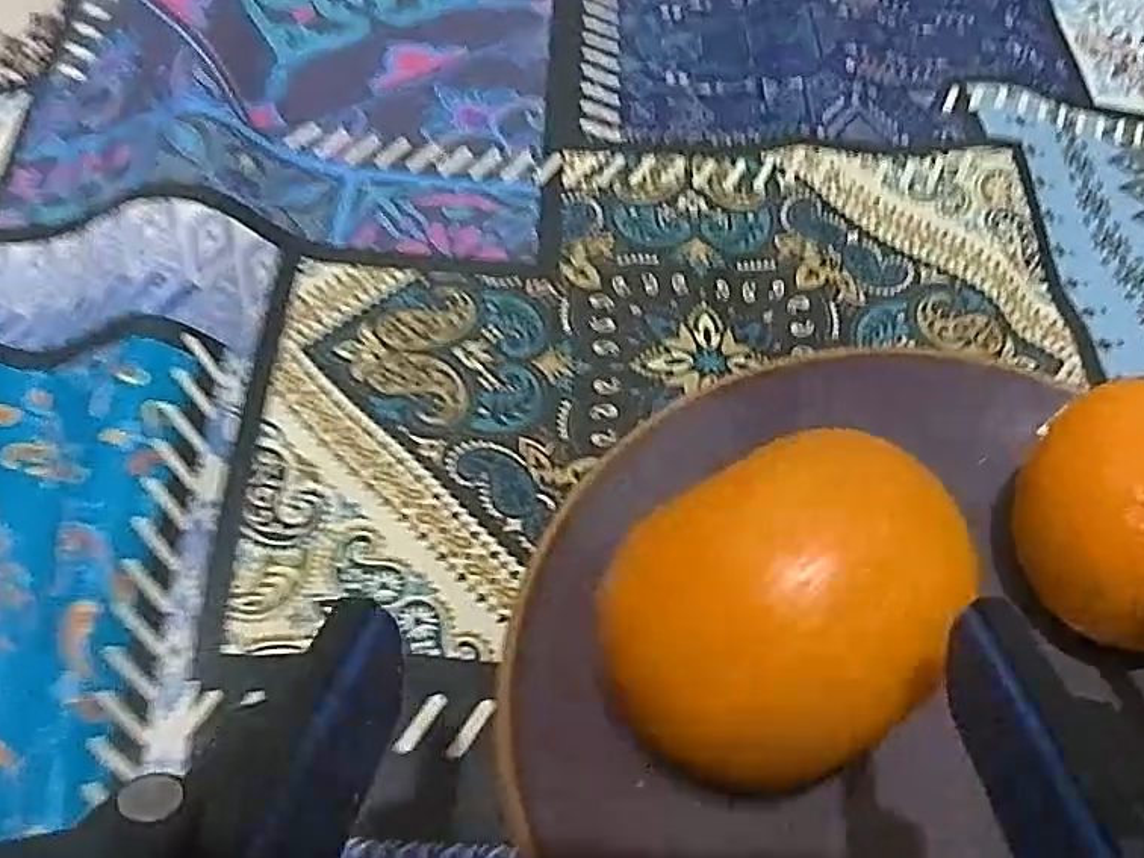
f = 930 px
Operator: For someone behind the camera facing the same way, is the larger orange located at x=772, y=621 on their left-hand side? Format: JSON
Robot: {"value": "no"}
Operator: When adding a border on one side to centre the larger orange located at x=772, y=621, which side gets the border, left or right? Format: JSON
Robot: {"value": "right"}
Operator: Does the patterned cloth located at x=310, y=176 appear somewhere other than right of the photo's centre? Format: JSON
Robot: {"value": "yes"}
